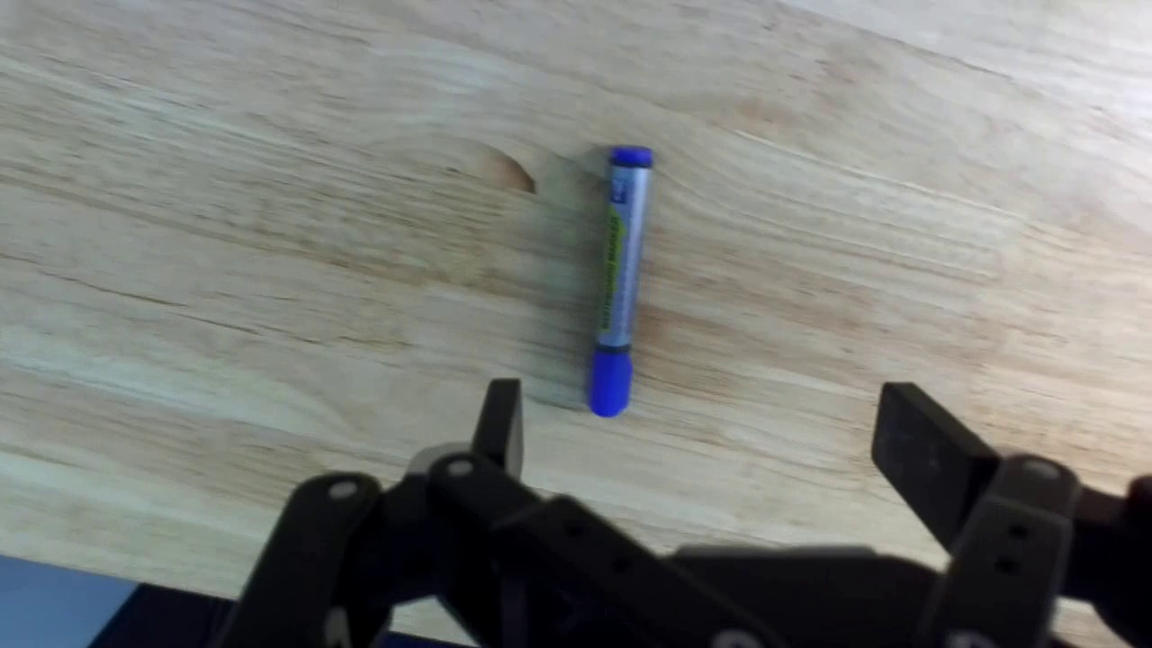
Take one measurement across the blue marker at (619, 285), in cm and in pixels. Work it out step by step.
Actual size ≈ 12.8 cm
Opposite edges: (606, 415), (634, 147)
Size in pixels = √((634 - 606)² + (415 - 147)²) = 269 px
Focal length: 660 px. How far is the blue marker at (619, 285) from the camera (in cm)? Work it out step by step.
Depth = focal length × actual size / size in pixels = 660 × 12.8 / 269 = 31.4 cm
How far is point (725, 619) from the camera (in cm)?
7.3
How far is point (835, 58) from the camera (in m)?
0.277
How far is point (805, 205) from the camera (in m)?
0.300
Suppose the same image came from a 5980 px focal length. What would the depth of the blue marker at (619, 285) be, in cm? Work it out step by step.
Depth = focal length × actual size / size in pixels = 5980 × 12.8 / 269 = 284.6 cm
